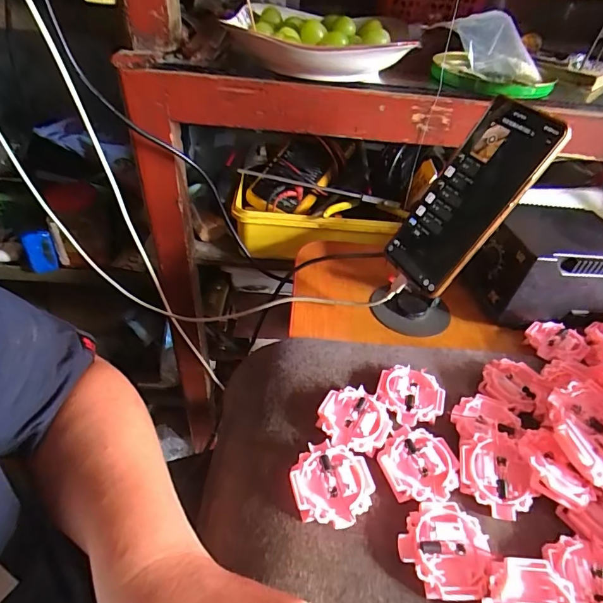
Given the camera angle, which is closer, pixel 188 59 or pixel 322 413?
pixel 322 413

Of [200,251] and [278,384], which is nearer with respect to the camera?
[278,384]

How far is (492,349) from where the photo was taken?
409 millimetres

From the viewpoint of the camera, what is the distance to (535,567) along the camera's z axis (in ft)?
0.78

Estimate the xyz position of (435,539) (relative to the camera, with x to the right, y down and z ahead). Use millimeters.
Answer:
(82, 145, 255)

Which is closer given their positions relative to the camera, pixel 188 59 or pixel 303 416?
pixel 303 416

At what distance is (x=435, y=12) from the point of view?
0.71 m

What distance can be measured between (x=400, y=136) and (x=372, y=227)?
13.0 cm

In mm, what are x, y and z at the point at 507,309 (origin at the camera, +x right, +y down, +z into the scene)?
(201, 8, 407)

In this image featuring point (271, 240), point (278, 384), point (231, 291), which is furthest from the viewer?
point (231, 291)

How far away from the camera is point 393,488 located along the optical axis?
0.28 metres

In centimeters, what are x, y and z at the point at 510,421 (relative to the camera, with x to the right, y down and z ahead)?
(16.2, 9.3, 32.3)

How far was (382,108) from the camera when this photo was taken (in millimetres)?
429

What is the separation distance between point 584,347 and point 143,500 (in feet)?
1.31

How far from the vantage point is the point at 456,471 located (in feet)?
0.95

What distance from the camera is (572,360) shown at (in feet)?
1.26

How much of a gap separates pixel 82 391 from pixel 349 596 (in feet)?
0.74

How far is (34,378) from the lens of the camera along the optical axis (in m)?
0.28

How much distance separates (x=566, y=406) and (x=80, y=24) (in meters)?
0.57

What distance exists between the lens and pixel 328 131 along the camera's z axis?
43.8 centimetres

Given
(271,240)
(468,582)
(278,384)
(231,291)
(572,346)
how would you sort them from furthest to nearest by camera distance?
(231,291) → (271,240) → (572,346) → (278,384) → (468,582)

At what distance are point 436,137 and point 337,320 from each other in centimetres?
22.6

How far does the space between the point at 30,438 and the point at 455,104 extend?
47.7 cm
